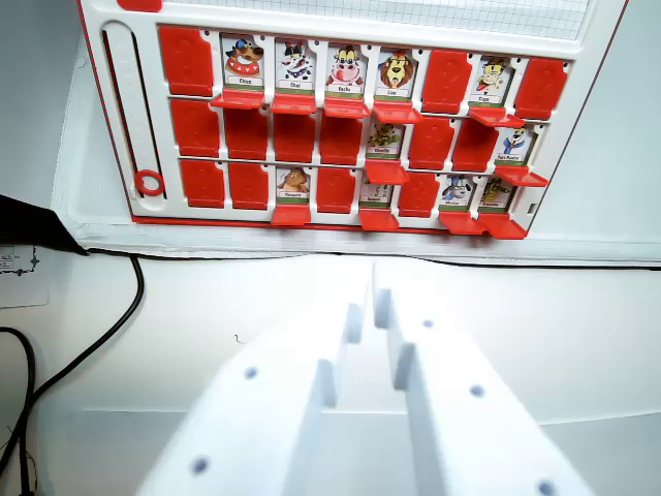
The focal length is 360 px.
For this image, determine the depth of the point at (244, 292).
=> In this image, the depth of the point at (244, 292) is roughly 0.29m.
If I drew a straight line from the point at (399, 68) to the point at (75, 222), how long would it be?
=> The point at (75, 222) lies at a distance from the point at (399, 68) of about 0.26m.
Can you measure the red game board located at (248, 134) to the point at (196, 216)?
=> Taking depth into account, the red game board located at (248, 134) and the point at (196, 216) are 0.08m apart.
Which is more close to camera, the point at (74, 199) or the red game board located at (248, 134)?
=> Between the red game board located at (248, 134) and the point at (74, 199), the nearer to the camera turns out to be the red game board located at (248, 134).
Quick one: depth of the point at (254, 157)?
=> The picture puts the point at (254, 157) at a depth of 0.25m.
